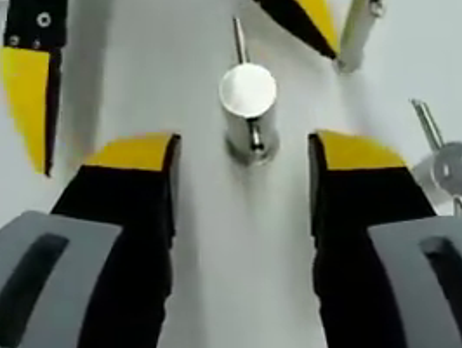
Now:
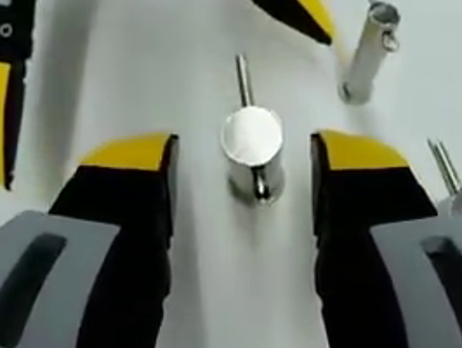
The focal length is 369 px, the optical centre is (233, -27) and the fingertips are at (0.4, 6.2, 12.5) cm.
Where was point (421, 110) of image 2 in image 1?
[409, 79]
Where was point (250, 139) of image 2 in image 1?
[246, 94]
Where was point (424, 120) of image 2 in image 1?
[412, 87]
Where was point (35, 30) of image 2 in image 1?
[68, 17]
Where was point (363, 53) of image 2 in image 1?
[353, 22]
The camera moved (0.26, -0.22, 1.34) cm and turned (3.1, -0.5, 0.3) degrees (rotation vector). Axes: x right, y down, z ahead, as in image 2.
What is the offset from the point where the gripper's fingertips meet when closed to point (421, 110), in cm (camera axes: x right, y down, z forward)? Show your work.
Match in image 1: (409, 79)
Lens distortion: too large to triangulate
Estimated depth ≈ 16.0 cm
Right of the camera ≈ 9.5 cm
Down from the camera ≈ 6.9 cm
Offset = (right, down, depth) - fingertips = (9.5, 6.9, 16.0) - (0.4, 6.2, 12.5) = (9.1, 0.7, 3.5) cm
Between the fingers? no
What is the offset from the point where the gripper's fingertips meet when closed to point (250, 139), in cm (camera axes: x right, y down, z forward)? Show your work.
Match in image 1: (246, 94)
Lens distortion: too large to triangulate
Estimated depth ≈ 9.9 cm
Right of the camera ≈ 0.5 cm
Down from the camera ≈ 4.8 cm
Offset = (right, down, depth) - fingertips = (0.5, 4.8, 9.9) - (0.4, 6.2, 12.5) = (0.1, -1.4, -2.6) cm
Between the fingers? maybe
